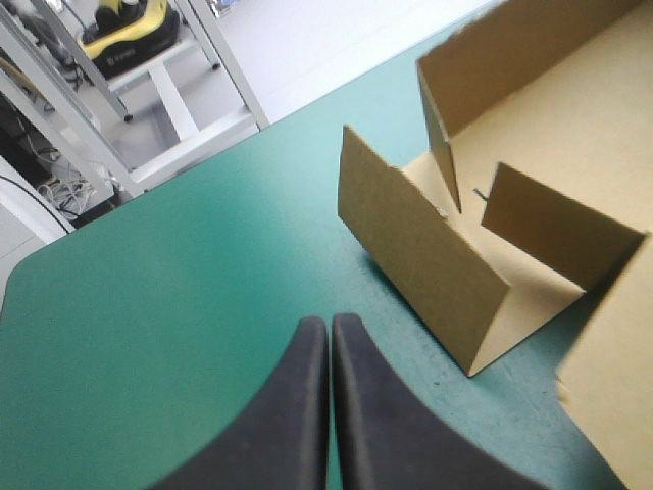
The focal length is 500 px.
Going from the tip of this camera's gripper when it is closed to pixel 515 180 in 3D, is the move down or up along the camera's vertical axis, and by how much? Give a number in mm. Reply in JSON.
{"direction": "up", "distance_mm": 58}

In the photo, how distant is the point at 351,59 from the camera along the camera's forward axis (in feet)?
7.536

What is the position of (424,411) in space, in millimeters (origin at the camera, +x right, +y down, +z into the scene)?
(15, 29, 77)

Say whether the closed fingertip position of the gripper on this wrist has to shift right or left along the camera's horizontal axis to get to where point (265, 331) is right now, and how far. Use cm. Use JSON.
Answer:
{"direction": "left", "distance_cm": 5.3}

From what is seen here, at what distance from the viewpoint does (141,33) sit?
2751mm

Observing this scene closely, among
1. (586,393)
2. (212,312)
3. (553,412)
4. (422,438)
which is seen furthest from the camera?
(212,312)

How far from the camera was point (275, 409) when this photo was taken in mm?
78

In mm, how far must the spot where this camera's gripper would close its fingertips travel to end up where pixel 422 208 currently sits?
229

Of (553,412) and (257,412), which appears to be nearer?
(257,412)

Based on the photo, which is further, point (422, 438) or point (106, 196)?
point (106, 196)

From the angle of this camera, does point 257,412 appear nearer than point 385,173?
Yes

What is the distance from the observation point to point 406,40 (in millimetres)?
2253

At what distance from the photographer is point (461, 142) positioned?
0.466 metres

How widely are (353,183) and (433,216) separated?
0.320ft

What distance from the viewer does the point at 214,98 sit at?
8.125 feet

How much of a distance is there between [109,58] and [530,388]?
2.923m

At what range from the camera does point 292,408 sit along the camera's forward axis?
0.078 metres

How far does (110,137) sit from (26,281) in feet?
7.059

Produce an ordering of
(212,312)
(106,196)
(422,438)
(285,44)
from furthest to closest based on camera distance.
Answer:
(285,44), (106,196), (212,312), (422,438)

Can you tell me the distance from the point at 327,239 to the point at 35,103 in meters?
1.822

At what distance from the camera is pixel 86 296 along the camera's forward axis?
22.43 inches

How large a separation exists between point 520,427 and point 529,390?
0.026 m

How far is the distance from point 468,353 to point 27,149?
7.235 feet

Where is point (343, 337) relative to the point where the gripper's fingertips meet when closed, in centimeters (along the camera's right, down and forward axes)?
(0.3, -0.8, -1.8)

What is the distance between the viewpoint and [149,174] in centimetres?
140.0

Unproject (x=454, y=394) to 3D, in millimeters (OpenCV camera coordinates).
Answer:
(92, 122, 355)

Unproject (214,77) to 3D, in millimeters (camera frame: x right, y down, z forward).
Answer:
(-566, -749, 2655)
